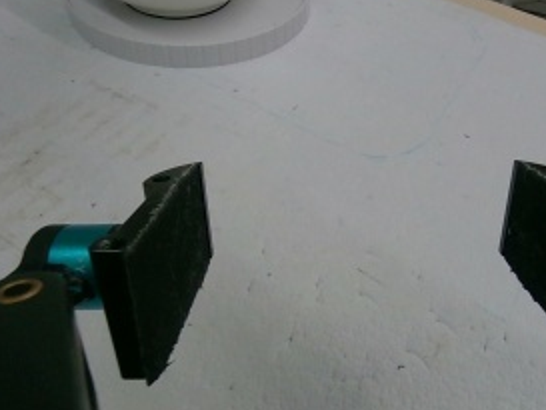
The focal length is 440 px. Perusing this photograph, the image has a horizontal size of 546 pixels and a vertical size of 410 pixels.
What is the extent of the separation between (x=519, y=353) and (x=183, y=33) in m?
0.254

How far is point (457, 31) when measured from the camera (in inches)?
12.38

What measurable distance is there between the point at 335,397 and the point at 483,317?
0.071 meters

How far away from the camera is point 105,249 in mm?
77

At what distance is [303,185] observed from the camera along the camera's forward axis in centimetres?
21.7

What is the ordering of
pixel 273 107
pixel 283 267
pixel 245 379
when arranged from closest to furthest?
pixel 245 379 < pixel 283 267 < pixel 273 107

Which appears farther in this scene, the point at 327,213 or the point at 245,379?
the point at 327,213

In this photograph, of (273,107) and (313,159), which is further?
(273,107)

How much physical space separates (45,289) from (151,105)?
19.8 centimetres

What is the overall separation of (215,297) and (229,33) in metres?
0.177

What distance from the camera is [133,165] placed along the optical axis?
8.87 inches

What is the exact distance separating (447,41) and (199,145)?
19.9cm

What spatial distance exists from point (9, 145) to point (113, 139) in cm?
5.0

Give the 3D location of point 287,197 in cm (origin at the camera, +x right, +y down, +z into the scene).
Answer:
(0.7, -0.4, 21.2)

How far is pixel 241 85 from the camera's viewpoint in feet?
0.880

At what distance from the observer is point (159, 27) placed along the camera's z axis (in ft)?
0.929

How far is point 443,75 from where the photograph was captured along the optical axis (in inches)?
10.98

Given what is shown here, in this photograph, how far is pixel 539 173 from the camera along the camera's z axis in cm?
9.3

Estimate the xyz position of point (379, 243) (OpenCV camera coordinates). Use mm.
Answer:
(49, 17, 195)

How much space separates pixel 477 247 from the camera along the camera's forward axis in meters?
0.192

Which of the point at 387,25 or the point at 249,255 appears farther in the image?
the point at 387,25

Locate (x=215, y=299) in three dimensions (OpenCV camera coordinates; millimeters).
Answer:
(-23, 38, 178)

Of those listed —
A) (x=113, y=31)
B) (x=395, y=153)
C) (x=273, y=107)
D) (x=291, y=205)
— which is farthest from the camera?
(x=113, y=31)
